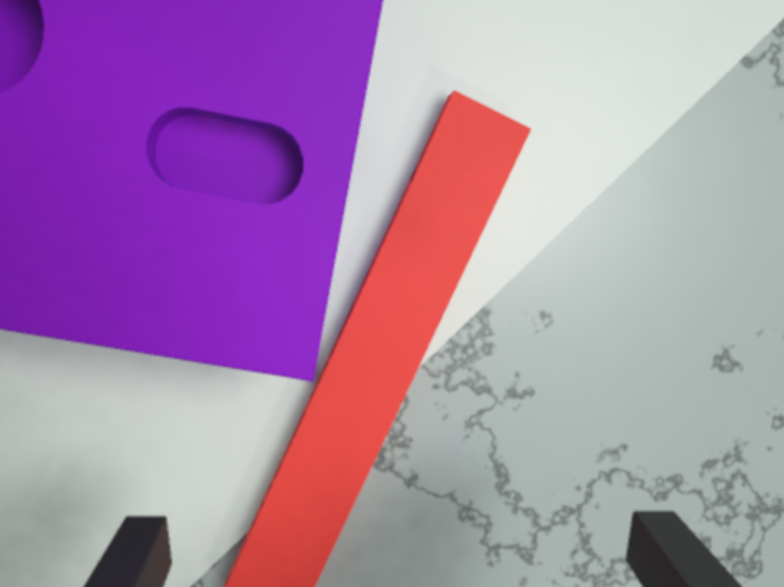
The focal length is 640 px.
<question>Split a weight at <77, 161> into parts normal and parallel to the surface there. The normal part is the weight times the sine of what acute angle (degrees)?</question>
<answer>90°</answer>
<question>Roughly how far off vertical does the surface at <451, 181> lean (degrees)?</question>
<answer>90°</answer>
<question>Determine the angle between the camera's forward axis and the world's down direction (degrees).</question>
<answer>10°</answer>
